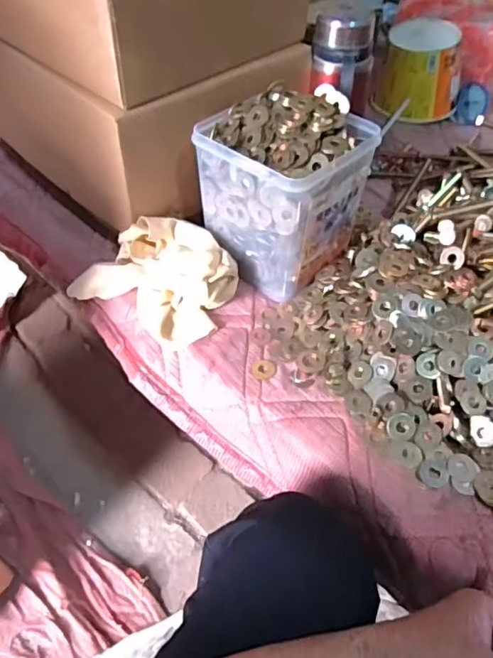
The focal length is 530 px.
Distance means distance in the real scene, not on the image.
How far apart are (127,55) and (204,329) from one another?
0.266 meters

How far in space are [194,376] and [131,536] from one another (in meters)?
0.461

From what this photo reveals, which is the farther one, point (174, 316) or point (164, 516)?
point (164, 516)

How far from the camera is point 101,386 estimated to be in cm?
104.9

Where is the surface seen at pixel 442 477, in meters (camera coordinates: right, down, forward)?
(0.167, 0.127, 0.450)

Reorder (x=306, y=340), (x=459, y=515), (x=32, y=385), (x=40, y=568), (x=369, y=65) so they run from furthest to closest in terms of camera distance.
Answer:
(x=32, y=385)
(x=40, y=568)
(x=369, y=65)
(x=306, y=340)
(x=459, y=515)

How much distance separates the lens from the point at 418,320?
51.7 centimetres

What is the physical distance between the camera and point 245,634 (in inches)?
14.97

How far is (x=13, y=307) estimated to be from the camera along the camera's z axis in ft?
3.694

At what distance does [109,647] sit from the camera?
748 mm

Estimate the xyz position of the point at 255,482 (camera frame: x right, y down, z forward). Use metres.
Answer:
(0.009, 0.155, 0.532)

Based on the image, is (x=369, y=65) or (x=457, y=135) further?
(x=457, y=135)

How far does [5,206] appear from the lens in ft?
2.311

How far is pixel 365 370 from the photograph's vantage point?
1.689ft

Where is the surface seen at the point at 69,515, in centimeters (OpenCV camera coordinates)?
(-29.8, 31.5, 88.8)

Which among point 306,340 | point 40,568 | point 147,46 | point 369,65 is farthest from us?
point 40,568

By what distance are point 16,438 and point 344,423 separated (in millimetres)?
724

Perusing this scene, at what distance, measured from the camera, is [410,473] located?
45.5 centimetres

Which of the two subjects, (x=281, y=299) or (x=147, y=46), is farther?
(x=281, y=299)

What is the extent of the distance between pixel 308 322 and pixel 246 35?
1.018 feet

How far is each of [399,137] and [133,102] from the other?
457mm

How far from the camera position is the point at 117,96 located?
19.72 inches

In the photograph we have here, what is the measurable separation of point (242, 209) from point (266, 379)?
0.575 ft
